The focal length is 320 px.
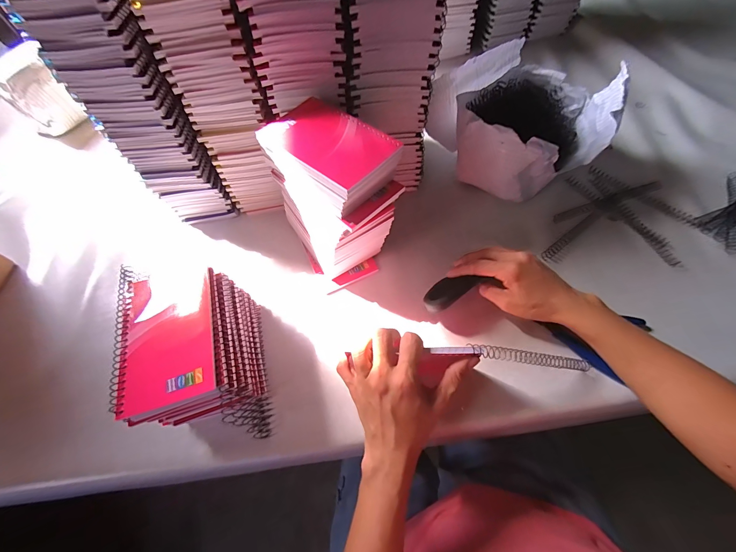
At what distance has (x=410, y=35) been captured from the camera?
1.048ft

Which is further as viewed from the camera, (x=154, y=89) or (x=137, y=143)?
(x=137, y=143)

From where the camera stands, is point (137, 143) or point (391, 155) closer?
point (391, 155)

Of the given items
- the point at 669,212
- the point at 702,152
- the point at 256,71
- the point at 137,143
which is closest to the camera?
the point at 256,71

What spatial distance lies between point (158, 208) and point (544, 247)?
0.593m

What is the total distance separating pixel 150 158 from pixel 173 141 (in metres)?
0.050

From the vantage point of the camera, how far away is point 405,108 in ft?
1.272

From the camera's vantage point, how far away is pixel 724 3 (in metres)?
0.728

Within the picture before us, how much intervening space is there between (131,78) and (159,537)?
1131mm

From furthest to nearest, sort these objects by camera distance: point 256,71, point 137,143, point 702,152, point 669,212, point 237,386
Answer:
point 702,152 → point 669,212 → point 137,143 → point 256,71 → point 237,386

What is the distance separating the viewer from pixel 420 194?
0.504 meters

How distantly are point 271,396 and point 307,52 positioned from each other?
14.35 inches

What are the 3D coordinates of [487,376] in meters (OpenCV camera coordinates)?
(0.135, 0.113, 0.357)

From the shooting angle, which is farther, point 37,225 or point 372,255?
point 37,225

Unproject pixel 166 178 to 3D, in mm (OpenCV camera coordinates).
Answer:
(-269, -131, 426)

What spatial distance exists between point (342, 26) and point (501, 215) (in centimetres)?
31.4

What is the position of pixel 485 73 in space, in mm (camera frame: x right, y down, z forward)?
(176, -304, 476)

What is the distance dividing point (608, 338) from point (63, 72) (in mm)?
601

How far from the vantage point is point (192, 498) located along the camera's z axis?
95.7 cm

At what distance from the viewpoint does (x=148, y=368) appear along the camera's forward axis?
278 mm

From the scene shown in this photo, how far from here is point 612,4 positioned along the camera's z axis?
2.414 ft

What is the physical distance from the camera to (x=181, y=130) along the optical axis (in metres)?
0.382

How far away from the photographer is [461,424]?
33.7cm
